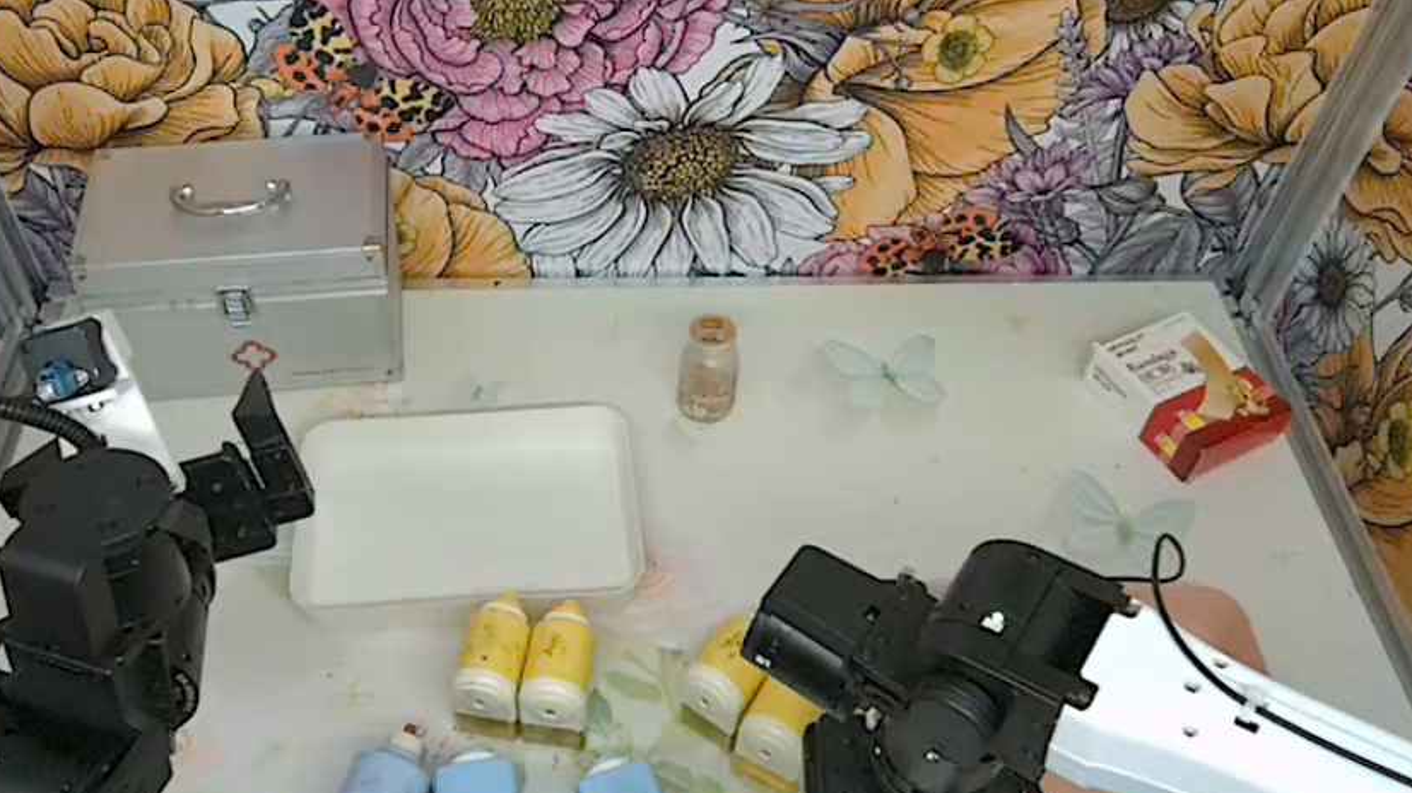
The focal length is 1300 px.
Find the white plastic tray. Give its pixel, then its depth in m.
(537, 505), 1.115 m
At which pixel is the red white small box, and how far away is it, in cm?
(1197, 412), 109.1 cm
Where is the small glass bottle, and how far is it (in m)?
(708, 370), 1.131 m
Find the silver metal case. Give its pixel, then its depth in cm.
(223, 267), 107.3 cm
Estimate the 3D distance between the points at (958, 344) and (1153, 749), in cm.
76.7
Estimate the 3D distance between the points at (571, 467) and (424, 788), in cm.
33.1
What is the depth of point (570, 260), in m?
1.270
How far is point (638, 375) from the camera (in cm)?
116.1
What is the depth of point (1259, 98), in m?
1.125
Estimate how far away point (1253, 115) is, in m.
1.138
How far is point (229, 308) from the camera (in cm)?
107.1
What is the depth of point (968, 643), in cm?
51.0
